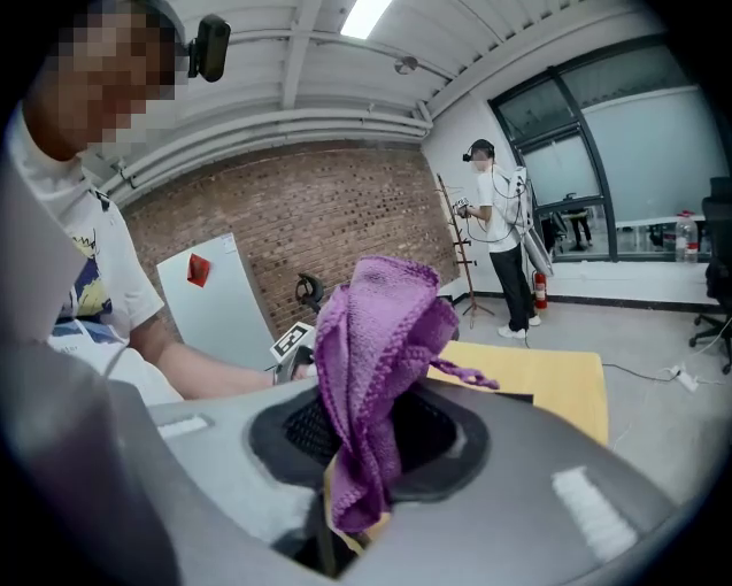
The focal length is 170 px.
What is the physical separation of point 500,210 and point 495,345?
3.797 ft

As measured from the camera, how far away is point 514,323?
1280mm

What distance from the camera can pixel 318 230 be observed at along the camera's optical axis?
160.6 cm

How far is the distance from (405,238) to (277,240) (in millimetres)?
1423

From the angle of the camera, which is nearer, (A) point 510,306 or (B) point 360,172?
(A) point 510,306

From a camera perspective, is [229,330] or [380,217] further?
[380,217]

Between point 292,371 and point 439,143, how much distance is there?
2.939 metres

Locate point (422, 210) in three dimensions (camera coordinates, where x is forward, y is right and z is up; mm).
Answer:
(2140, 754, 1109)

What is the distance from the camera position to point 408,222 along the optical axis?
80.81 inches

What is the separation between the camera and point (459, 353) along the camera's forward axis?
51.8 cm

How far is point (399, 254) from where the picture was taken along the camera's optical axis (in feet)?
6.598

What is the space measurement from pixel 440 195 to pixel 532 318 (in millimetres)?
2028

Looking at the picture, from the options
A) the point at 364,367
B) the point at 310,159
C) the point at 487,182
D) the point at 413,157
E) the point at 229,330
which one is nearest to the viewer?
the point at 364,367

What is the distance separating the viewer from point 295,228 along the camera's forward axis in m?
1.512

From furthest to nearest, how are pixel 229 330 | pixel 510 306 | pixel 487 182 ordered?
pixel 510 306 > pixel 487 182 > pixel 229 330

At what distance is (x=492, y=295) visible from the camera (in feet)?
6.848

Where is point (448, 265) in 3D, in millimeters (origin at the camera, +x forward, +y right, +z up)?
(2381, 1214, 397)

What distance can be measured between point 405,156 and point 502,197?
1620 mm

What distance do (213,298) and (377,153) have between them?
2.274m

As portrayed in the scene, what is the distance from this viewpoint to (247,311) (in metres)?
0.889

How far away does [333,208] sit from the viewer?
1649mm

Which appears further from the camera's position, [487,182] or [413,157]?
[413,157]

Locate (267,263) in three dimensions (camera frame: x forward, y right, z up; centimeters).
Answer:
(142.9, -88.3, 26.0)
